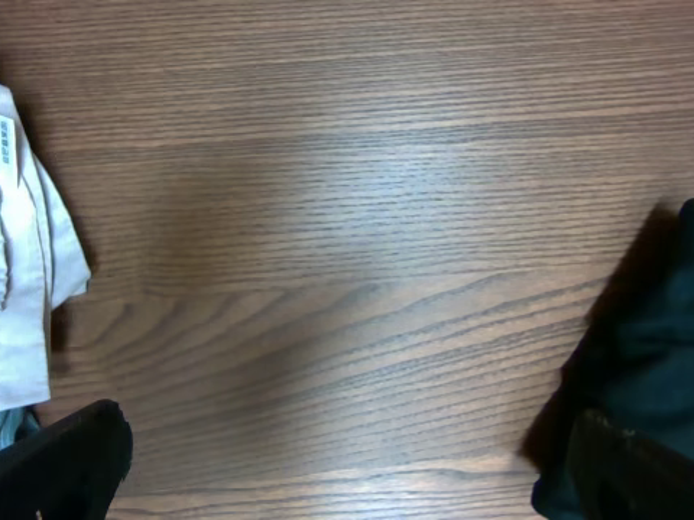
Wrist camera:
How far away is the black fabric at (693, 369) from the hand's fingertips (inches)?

11.0 in

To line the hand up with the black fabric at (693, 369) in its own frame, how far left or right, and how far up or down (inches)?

right by 8.2 in, down by 4.3 in

